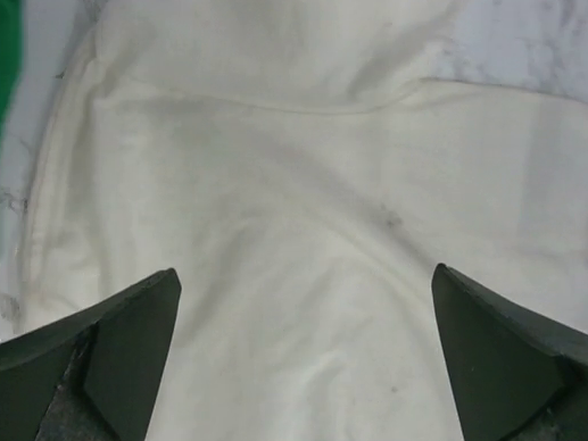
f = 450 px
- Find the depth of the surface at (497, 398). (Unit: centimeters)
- around 9.6 cm
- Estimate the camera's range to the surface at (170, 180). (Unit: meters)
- around 0.286 m
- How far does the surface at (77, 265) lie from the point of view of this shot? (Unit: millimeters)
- around 279 mm
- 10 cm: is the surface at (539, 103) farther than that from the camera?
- yes
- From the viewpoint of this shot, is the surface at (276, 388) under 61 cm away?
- yes
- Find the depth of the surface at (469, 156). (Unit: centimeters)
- around 34.9 cm
